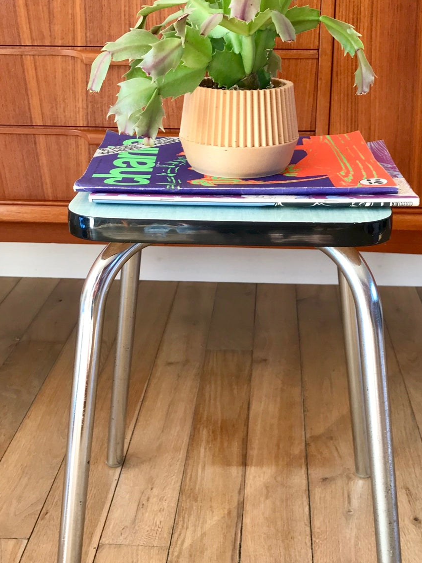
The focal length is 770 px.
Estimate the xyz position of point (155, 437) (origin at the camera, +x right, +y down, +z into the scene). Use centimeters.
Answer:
(-9, 24, 121)

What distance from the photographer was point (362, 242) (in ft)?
2.37

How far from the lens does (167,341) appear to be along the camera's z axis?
1.52 m

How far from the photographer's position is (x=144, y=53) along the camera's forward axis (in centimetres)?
76

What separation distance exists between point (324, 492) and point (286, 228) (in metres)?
0.50

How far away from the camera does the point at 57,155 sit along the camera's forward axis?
4.14 ft

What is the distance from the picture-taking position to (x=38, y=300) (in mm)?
1714

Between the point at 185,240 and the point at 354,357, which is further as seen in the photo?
the point at 354,357

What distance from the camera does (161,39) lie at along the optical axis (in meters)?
0.74

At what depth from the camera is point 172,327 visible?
158 centimetres

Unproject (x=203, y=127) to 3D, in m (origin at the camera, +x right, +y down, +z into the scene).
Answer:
(-0.01, -0.16, 0.78)

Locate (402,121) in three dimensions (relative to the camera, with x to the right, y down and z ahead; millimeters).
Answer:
(302, -252, 1202)

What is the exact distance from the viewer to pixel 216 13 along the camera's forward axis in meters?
0.69

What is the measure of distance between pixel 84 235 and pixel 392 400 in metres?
0.75

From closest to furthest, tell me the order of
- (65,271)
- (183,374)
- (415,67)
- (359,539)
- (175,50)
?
(175,50) → (359,539) → (415,67) → (183,374) → (65,271)

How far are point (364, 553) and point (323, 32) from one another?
0.74 metres

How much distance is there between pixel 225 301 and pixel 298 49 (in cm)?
66

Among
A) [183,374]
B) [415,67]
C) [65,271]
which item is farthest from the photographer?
[65,271]

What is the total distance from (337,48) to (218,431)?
62 cm

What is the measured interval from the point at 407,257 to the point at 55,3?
0.96 meters

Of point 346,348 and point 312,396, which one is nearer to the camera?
point 346,348

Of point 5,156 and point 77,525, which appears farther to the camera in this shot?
point 5,156

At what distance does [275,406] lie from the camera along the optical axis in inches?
51.0
